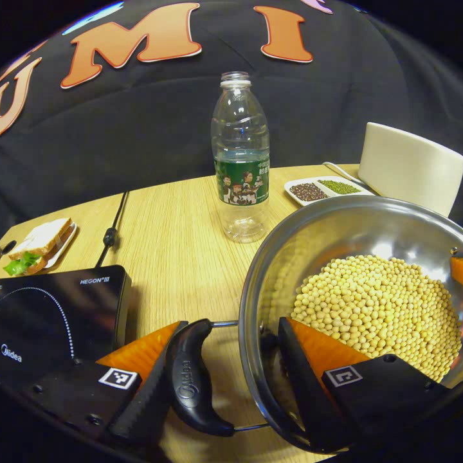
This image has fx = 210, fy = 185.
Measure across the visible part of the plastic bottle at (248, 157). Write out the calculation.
True size ≈ 6.1 cm
Edge pixels: (213, 157), (269, 157)
Size in the image = 269 − 213 = 56 px
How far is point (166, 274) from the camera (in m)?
0.238
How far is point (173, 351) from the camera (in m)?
0.091
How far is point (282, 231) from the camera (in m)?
0.153
